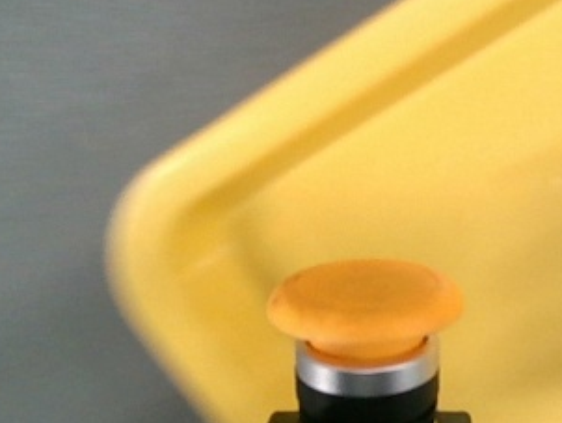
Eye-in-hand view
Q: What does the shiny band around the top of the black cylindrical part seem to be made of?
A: The shiny band seems to be made of metal.
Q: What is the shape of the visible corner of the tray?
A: Smoothly rounded
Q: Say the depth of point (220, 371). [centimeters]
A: 22.3 cm
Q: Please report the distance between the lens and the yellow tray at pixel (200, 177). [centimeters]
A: 20.8 cm
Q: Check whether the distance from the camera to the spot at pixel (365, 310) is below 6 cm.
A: no
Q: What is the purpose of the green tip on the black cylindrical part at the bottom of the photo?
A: The tip is orange rather than green, and it appears to be a suction cup for picking up objects.
